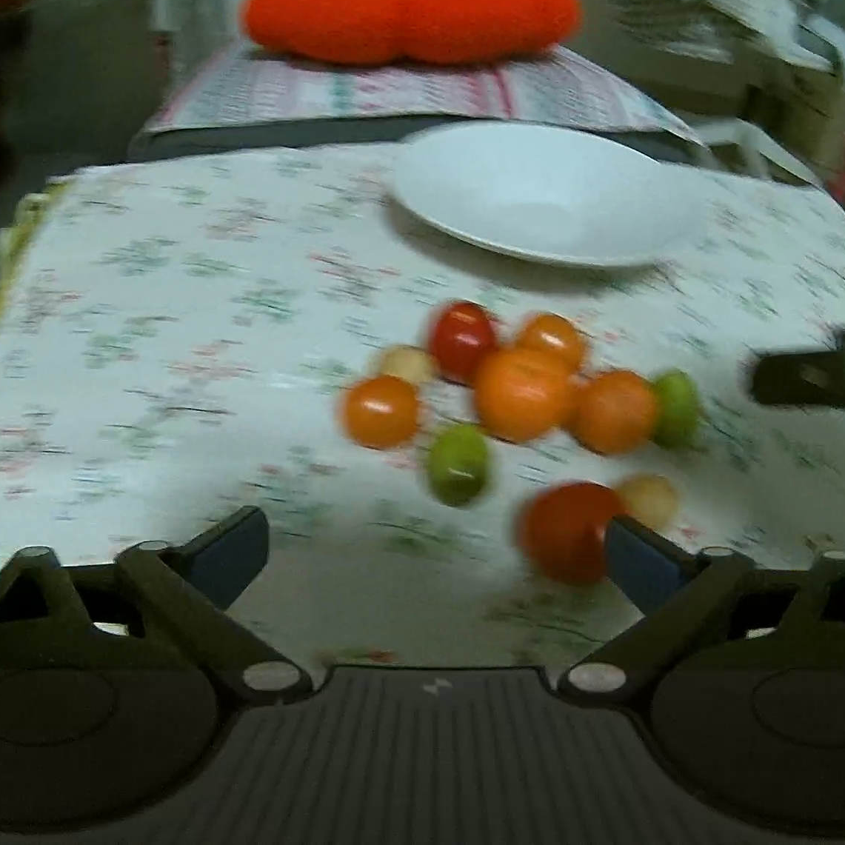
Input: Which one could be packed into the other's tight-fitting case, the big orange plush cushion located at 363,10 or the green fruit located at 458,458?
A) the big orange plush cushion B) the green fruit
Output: B)
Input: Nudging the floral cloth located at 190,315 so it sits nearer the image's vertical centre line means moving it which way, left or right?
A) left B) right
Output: B)
